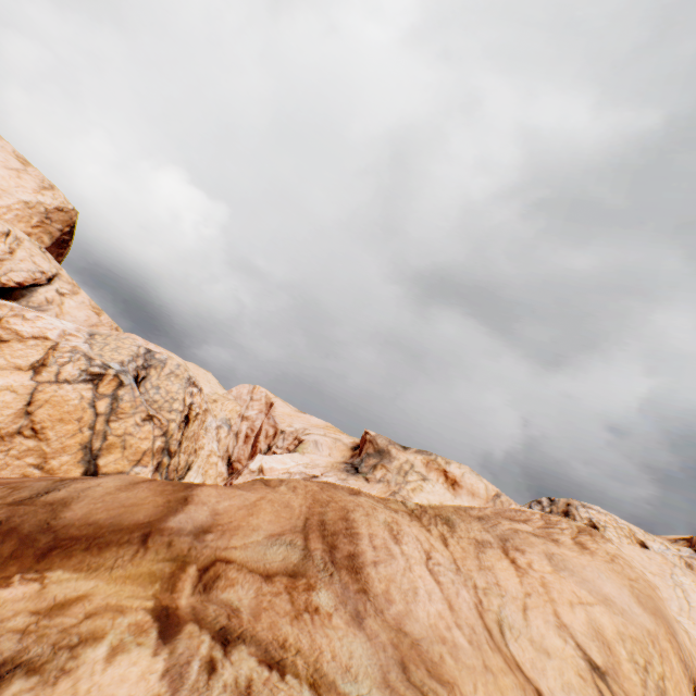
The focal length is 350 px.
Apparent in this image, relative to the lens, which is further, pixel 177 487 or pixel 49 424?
pixel 49 424

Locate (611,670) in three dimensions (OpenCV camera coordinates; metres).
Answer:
(4.01, 4.90, 5.29)

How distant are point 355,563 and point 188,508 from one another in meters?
2.69

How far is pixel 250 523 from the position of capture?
222 inches

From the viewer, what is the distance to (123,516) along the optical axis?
4727 mm

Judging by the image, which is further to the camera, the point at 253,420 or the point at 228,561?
the point at 253,420

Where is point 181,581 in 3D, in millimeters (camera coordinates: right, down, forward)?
(-2123, 2967, 4426)

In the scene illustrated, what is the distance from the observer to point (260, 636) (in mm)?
3674

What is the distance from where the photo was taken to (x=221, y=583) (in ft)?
15.0

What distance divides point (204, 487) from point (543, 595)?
6.33 meters

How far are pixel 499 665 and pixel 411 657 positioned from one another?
4.47 ft

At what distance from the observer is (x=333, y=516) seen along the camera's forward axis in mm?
6645

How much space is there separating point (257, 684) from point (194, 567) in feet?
6.47

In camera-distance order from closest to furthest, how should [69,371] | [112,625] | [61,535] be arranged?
[112,625] < [61,535] < [69,371]

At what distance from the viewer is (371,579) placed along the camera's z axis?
206 inches

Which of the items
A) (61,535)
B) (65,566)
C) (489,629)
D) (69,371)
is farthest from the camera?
(69,371)

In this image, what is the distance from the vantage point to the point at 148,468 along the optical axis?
3047cm

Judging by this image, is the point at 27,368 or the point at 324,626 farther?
the point at 27,368

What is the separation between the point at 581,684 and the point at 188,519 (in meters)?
6.07

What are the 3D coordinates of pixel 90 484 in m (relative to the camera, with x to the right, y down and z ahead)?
(-4.02, 2.13, 5.44)

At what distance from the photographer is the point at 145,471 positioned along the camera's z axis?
99.0 ft

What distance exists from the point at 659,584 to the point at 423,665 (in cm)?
3314

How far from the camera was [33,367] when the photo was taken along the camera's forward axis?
25.7 metres
